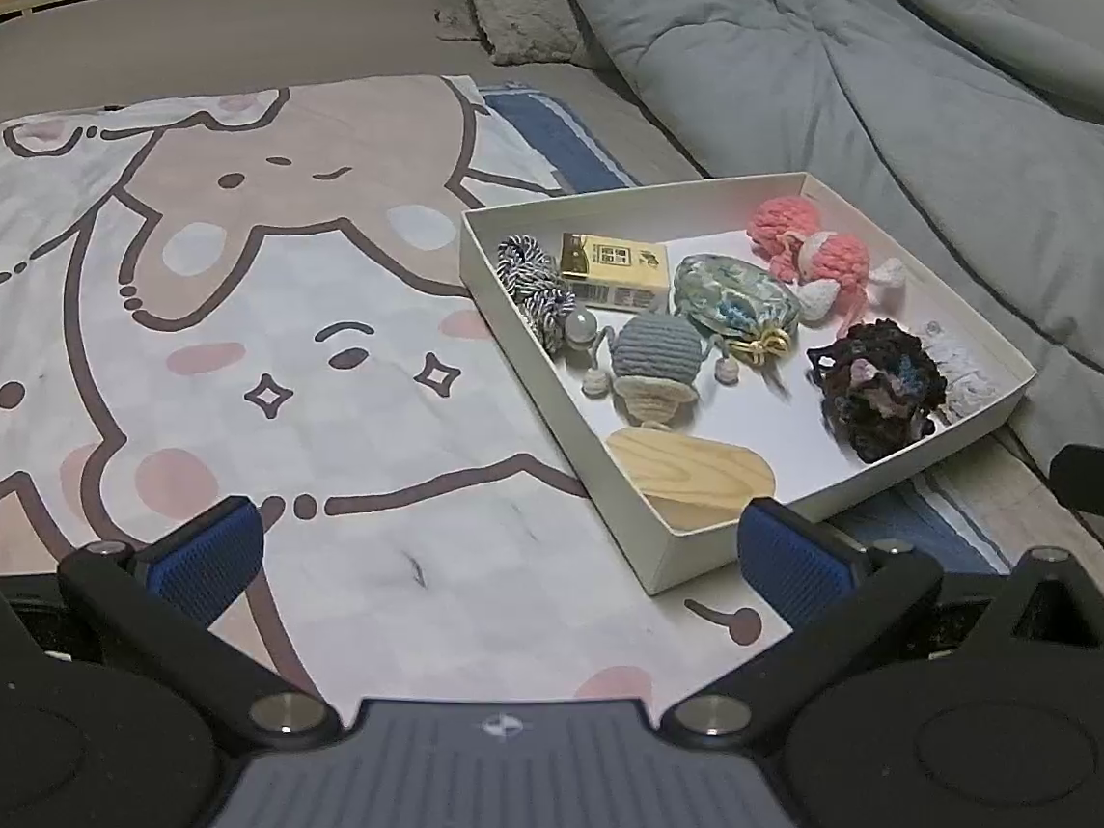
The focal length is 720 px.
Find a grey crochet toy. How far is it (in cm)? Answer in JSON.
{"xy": [659, 352], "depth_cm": 37.3}
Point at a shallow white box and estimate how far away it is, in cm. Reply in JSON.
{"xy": [778, 408], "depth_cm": 41.3}
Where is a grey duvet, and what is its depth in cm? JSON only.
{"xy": [783, 16], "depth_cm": 70.6}
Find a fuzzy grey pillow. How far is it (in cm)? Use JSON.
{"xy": [526, 12], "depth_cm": 85.2}
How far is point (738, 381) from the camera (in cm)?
42.7
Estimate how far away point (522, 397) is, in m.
0.413
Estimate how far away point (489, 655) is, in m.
0.285
